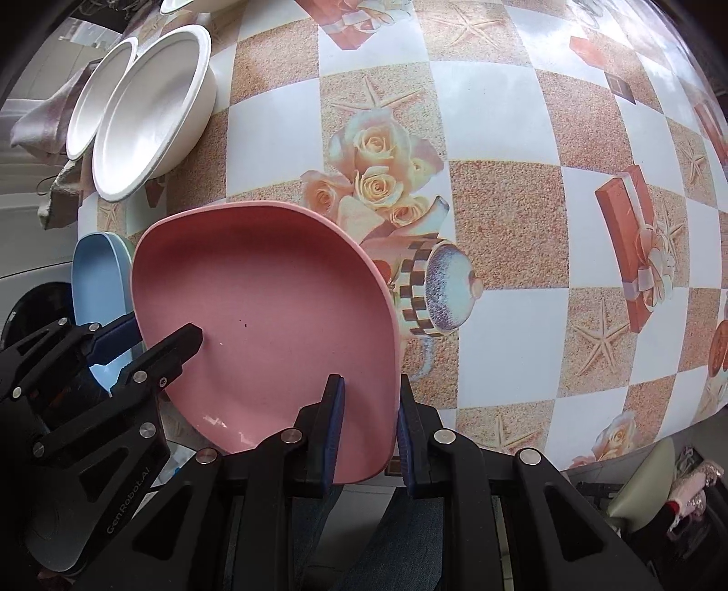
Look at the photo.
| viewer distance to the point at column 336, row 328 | 121 mm. |
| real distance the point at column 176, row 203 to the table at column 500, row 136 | 251 mm. |
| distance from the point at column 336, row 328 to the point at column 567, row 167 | 174 mm. |
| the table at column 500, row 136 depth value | 137 mm. |
